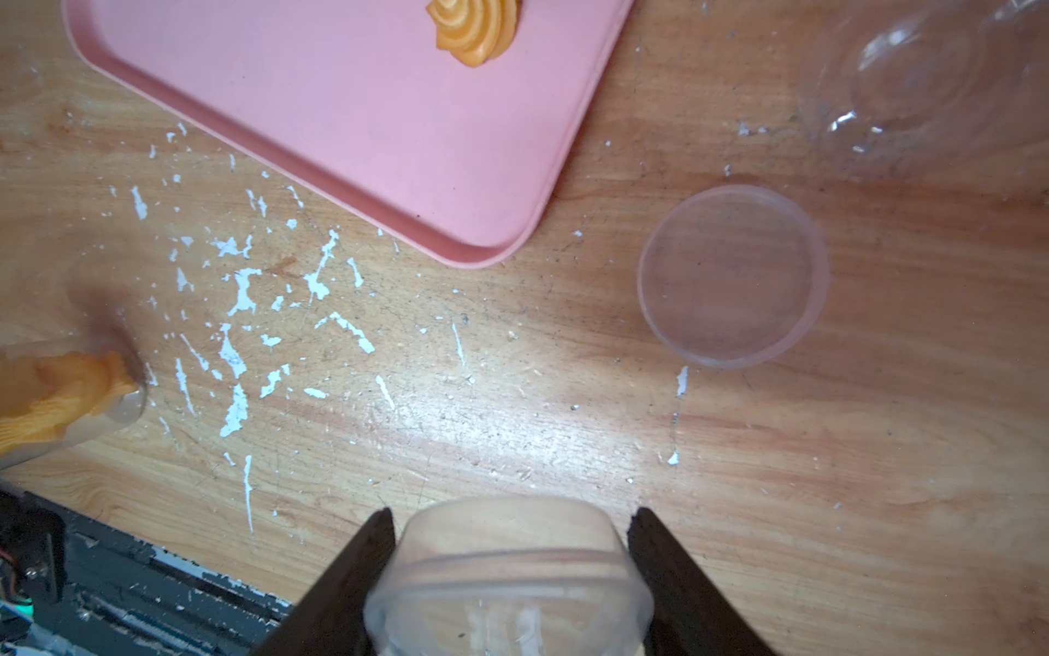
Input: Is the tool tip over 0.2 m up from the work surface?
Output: No
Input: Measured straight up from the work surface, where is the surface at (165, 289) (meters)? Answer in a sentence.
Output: The surface at (165, 289) is 0.000 m above the work surface.
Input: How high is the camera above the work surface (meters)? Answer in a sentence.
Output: The lens's height over the work surface is 0.166 m.
